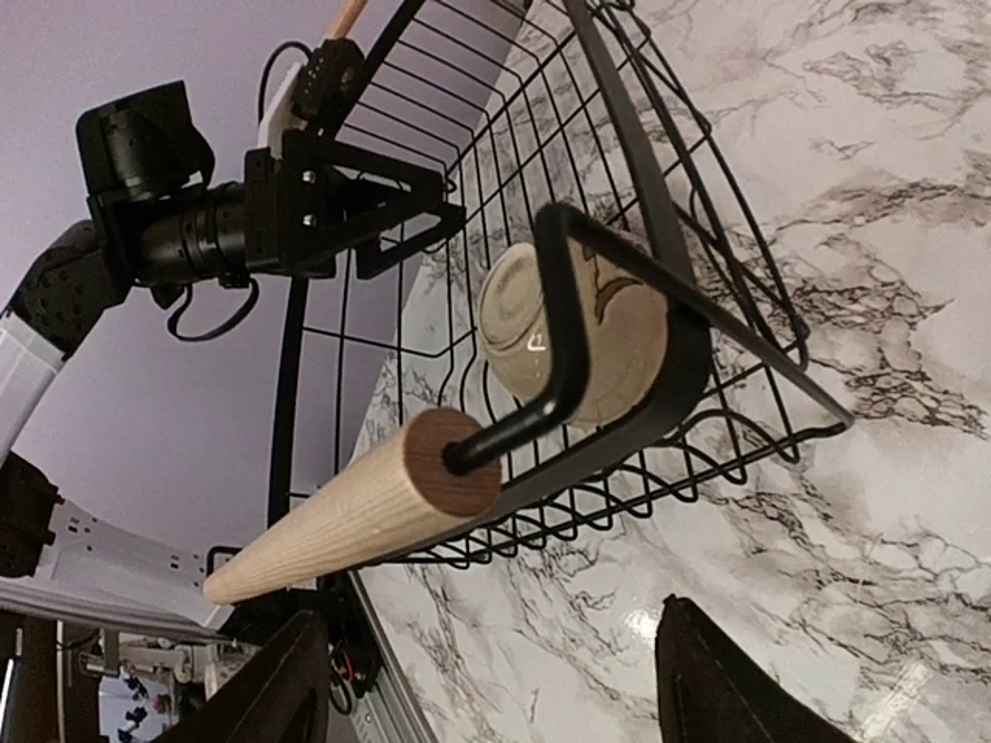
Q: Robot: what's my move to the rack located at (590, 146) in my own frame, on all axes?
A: right 8.5 centimeters, then up 7.4 centimeters, then forward 36.0 centimeters
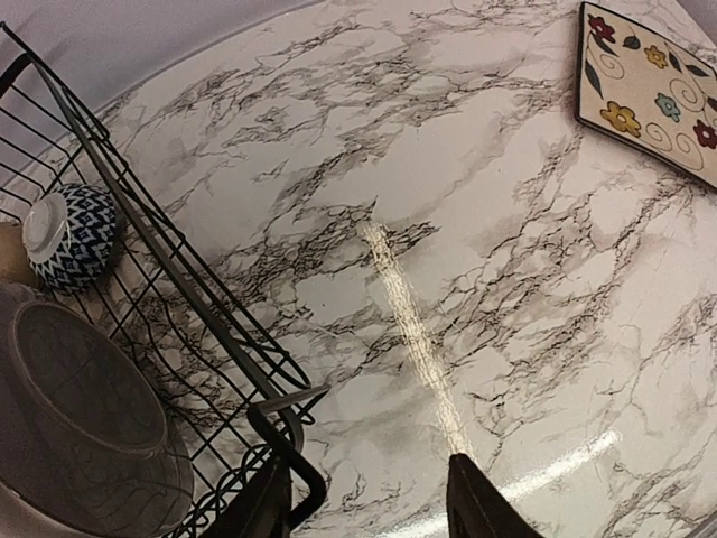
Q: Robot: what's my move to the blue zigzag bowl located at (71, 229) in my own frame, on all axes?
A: left 26.2 centimeters, then up 1.6 centimeters, then forward 19.3 centimeters
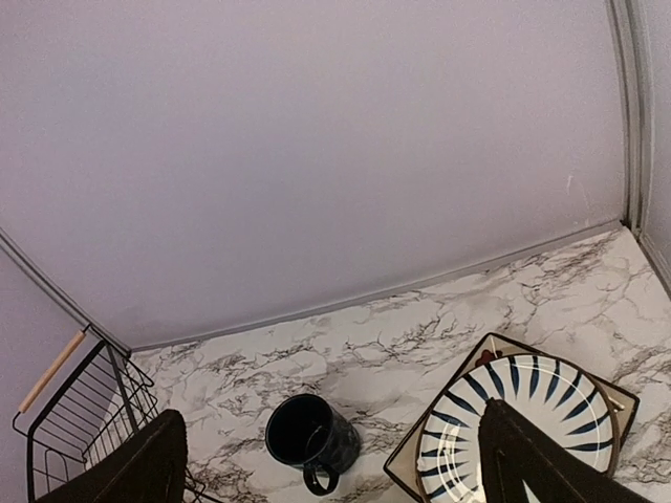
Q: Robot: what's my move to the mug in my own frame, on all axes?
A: left 2.1 centimeters, then down 32.9 centimeters, then forward 21.9 centimeters
